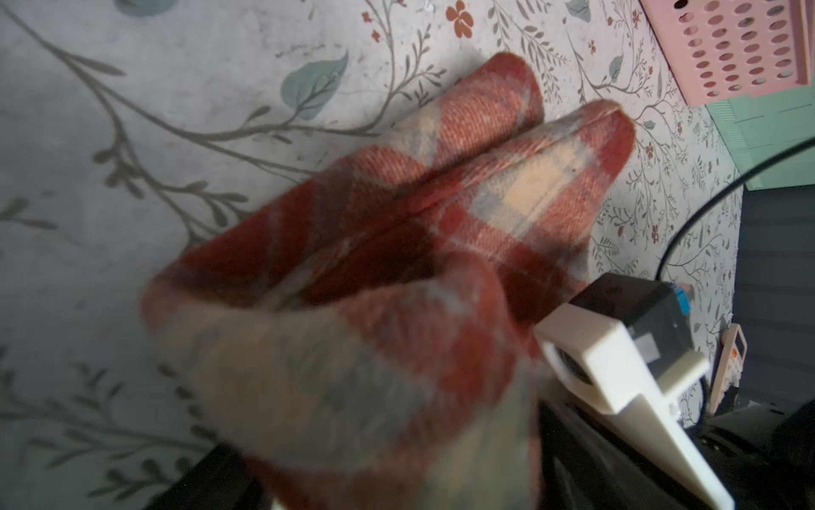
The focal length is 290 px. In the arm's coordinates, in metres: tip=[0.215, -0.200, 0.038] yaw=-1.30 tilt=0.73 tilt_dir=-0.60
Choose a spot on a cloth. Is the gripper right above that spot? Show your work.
Cloth: pixel (428, 220)
Where the gripper would land: (371, 385)
Gap right in the picture ~ 0.009 m
Gap up in the picture ~ 0.061 m
Picture right, in the arm's axes = (cos(yaw), sin(yaw)) = (cos(-1.30), sin(-1.30)) = (0.267, -0.964)
Picture up, in the arm's axes = (-sin(yaw), cos(yaw)) = (0.964, 0.267)
Move = gap right * picture right + gap up * picture up = 0.009 * (0.267, -0.964) + 0.061 * (0.964, 0.267) = (0.061, 0.008) m
New position = tip + move = (0.215, -0.200) + (0.061, 0.008) = (0.276, -0.192) m
Length of the move = sqrt(0.061**2 + 0.008**2) = 0.062 m
Lined up (within 0.02 m)? 0.062 >= 0.02, so no
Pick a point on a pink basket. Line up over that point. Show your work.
Pink basket: pixel (737, 46)
Where the gripper would land: (371, 385)
Gap right in the picture ~ 0.328 m
Gap up in the picture ~ 0.215 m
Picture right, in the arm's axes = (cos(yaw), sin(yaw)) = (cos(-1.30), sin(-1.30)) = (0.267, -0.964)
Picture up, in the arm's axes = (-sin(yaw), cos(yaw)) = (0.964, 0.267)
Move = gap right * picture right + gap up * picture up = 0.328 * (0.267, -0.964) + 0.215 * (0.964, 0.267) = (0.295, -0.259) m
New position = tip + move = (0.215, -0.200) + (0.295, -0.259) = (0.510, -0.459) m
Length of the move = sqrt(0.295**2 + (-0.259)**2) = 0.393 m
Lined up before moving (within 0.02 m)? 0.393 >= 0.02, so no
